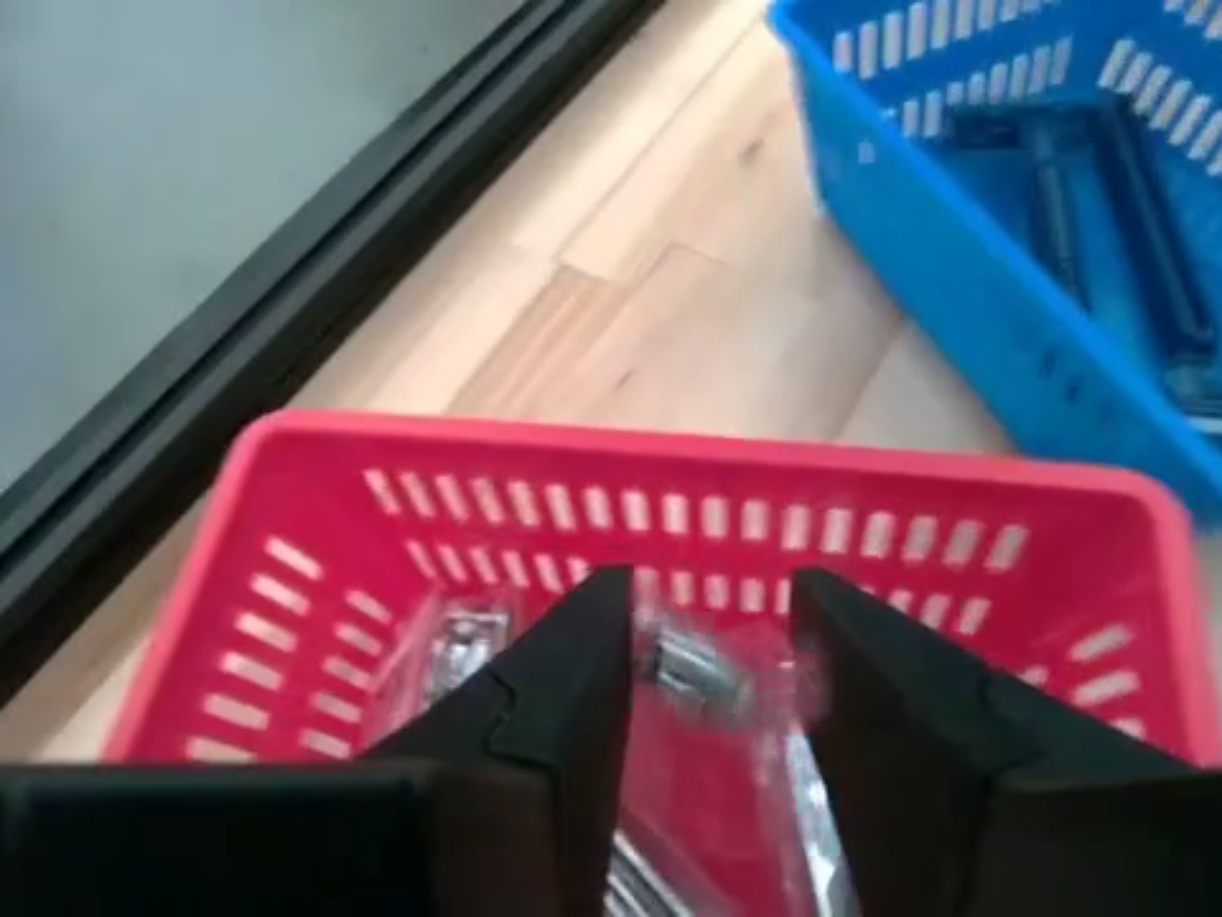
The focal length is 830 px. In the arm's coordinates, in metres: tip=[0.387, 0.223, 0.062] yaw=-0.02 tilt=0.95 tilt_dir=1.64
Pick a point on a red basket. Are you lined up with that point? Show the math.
Red basket: pixel (686, 464)
Spot straight below the gripper: (732, 739)
Error right in the image: about -0.005 m
Error up in the image: about 0.029 m
Image right, in the arm's axes = (cos(yaw), sin(yaw)) = (cos(-0.02), sin(-0.02)) = (1.000, -0.020)
Image up, in the arm's axes = (-sin(yaw), cos(yaw)) = (0.020, 1.000)
Move = error right * image right + error up * image up = -0.005 * (1.000, -0.020) + 0.029 * (0.020, 1.000) = (-0.004, 0.029) m
New position = tip + move = (0.387, 0.223) + (-0.004, 0.029) = (0.383, 0.252) m
Distance to move = sqrt((-0.004)^2 + 0.029^2) = 0.029 m
Lined up (within 0.02 m)? 0.029 >= 0.02, so no
